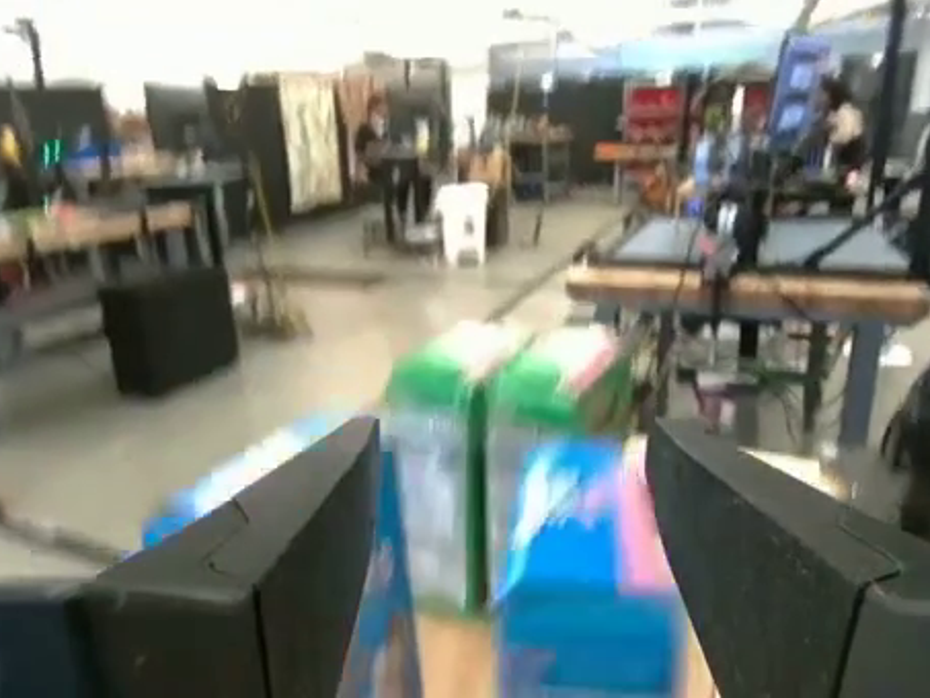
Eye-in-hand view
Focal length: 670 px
In this wrist-cam shot, should you move up or down to point straight at the blue box seen at [382, 666]? Answer in a sentence.
=> Go down to aim at the blue box seen at [382, 666].
If we only count the gripper's forward direction, how far is the blue box seen at [382, 666] from the fingertips? Measure in millimeters. Roughly is fine. Tell me briefly.
=> Close to 75 mm.
Should you shift left or right to be lined up with the blue box seen at [382, 666]? Tell me briefly.
=> Left, no doubt.
